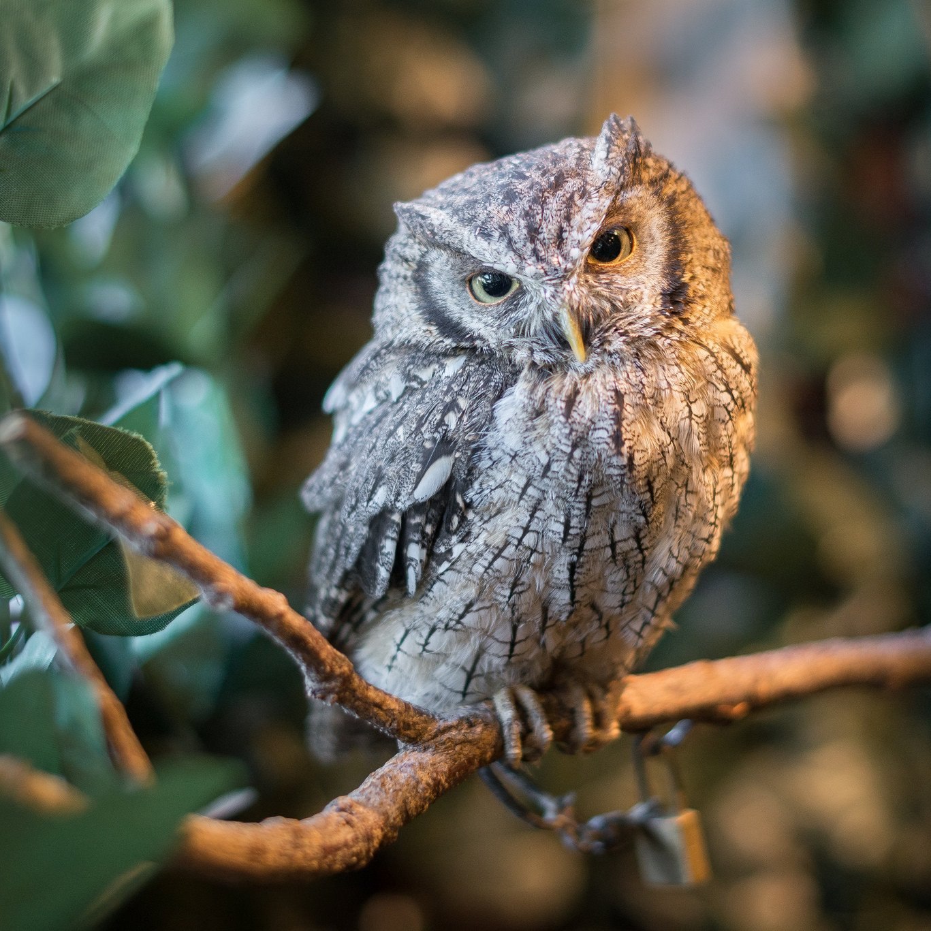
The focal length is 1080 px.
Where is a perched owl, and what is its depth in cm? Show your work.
Position in the image: (531, 434)
Opposite edges: (447, 708), (631, 122)
Span in the image = √((631 - 447)² + (708 - 122)²) = 614 px
Real span ≈ 16.5 cm
Depth = focal length × real span / span in the image = 1080 × 16.5 / 614 = 29.0 cm
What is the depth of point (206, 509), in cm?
37.0
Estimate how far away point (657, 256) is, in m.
0.293
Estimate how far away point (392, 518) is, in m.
0.295
